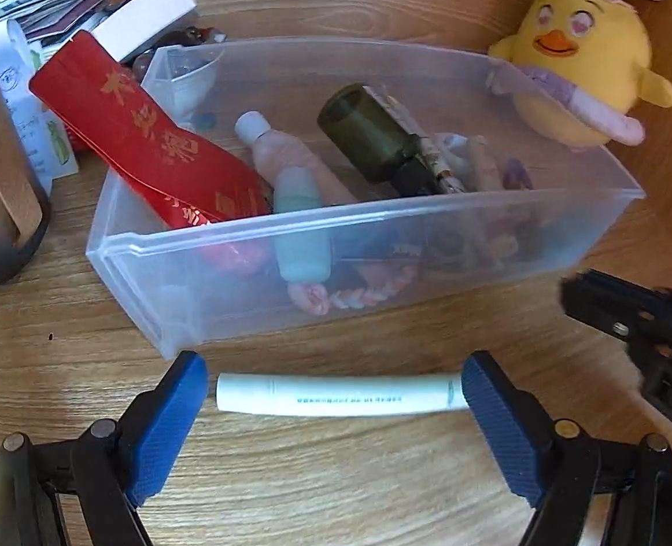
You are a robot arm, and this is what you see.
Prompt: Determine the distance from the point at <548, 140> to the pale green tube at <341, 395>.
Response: 8.5 inches

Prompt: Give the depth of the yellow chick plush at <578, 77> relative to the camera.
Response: 8.4 inches

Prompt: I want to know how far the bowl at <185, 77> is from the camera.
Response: 7.3 inches

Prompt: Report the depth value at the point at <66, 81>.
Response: 2.9 inches

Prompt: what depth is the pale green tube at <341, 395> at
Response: 5.2 inches

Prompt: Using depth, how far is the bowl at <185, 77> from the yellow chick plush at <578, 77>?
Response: 12.0 inches

